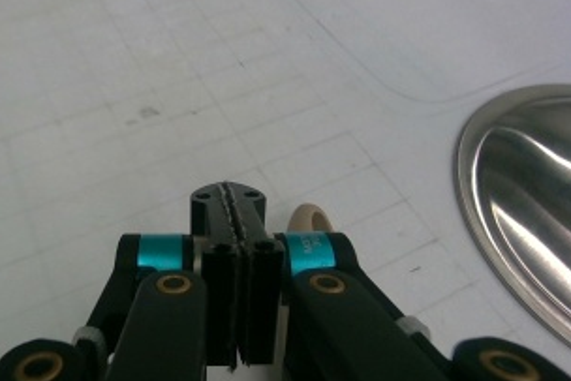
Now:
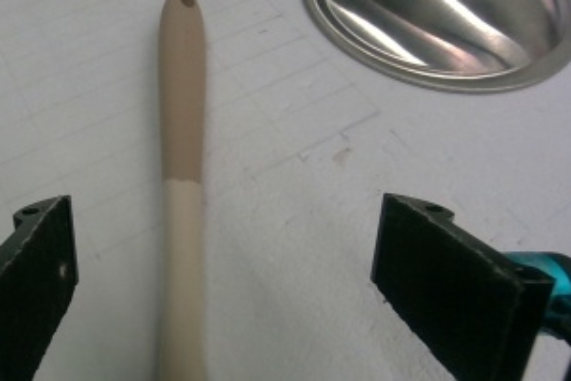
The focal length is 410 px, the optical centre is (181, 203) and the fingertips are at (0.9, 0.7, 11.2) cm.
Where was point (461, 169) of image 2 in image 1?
out of view
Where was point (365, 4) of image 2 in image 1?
[549, 225]
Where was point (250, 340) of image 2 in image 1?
out of view
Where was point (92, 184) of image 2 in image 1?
out of view
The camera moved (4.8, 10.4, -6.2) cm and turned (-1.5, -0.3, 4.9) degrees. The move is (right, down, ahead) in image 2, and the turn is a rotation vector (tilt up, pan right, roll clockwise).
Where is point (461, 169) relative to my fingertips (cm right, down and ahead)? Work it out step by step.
Match in image 1: out of view, so can't triangulate
Depth by eye: about 17.4 cm
Right of the camera = (x - centre x) * depth / focal length = (461 - 181) * 17.4 / 410 = 11.9 cm
Down from the camera = (y - centre y) * depth / focal length = (169 - 203) * 17.4 / 410 = -1.4 cm
From the fingertips = (right, down, depth) - fingertips = (11.9, -1.4, 17.4) - (0.9, 0.7, 11.2) = (11.0, -2.1, 6.2) cm
If I closed now, would that point be between the fingertips? no
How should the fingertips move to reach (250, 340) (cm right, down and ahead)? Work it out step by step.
Match in image 1: out of view, so can't triangulate
Depth by eye: about 14.3 cm
Right of the camera = (x - centre x) * depth / focal length = (250 - 181) * 14.3 / 410 = 2.4 cm
Down from the camera = (y - centre y) * depth / focal length = (340 - 203) * 14.3 / 410 = 4.8 cm
From the fingertips = (right, down, depth) - fingertips = (2.4, 4.8, 14.3) - (0.9, 0.7, 11.2) = (1.5, 4.1, 3.1) cm
If I closed now, would that point be between the fingertips? no
